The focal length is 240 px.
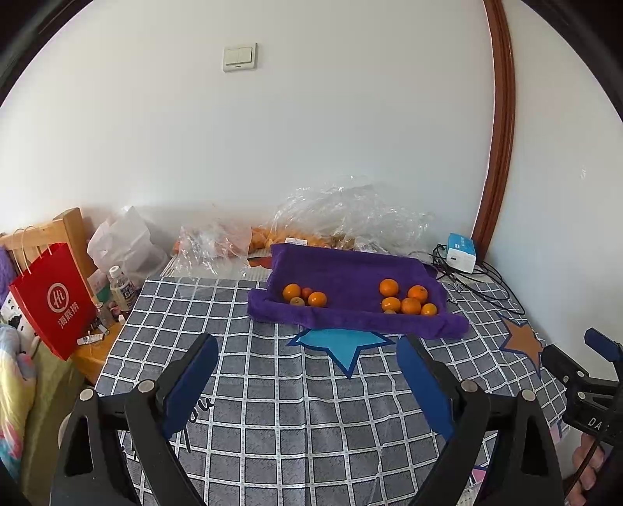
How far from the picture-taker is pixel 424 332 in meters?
0.38

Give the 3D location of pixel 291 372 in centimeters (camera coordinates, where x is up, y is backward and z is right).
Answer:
(-14.8, -32.0, -2.4)

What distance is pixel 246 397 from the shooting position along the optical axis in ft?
0.91

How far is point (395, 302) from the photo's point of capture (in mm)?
418

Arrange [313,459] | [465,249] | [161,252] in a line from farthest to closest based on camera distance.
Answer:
[161,252], [465,249], [313,459]

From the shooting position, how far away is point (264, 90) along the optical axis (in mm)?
485

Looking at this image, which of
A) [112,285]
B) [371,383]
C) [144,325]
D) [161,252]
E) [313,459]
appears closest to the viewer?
[313,459]

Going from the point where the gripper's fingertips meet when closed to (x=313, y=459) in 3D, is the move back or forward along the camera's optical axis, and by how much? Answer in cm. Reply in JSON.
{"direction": "forward", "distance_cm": 8.2}

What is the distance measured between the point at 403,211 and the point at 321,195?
0.719ft

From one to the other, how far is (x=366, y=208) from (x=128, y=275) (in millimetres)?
690

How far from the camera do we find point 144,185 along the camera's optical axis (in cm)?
58.8

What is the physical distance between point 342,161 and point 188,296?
0.50 m

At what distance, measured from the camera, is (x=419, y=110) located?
0.51 meters

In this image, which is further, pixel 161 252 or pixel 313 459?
pixel 161 252

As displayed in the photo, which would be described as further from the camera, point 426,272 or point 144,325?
point 426,272

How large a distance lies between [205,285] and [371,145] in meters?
0.54

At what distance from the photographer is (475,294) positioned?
49.2 cm

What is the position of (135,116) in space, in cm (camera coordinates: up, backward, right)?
(46.4, -47.0, -52.5)

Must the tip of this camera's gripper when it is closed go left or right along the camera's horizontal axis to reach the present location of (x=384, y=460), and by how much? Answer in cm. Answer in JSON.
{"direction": "right", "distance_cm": 9.2}

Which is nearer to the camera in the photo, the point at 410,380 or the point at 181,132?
the point at 410,380

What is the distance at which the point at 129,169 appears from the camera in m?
0.56

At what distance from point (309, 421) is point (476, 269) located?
2.128 feet

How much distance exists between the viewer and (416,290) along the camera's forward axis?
44.1cm

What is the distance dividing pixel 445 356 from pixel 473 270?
39.5cm

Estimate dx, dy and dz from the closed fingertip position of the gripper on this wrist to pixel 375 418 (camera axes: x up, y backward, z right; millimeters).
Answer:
(-162, -129, 89)

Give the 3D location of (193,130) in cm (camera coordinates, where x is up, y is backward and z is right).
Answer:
(38.4, -52.4, -31.7)

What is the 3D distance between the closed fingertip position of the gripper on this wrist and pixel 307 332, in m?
0.27
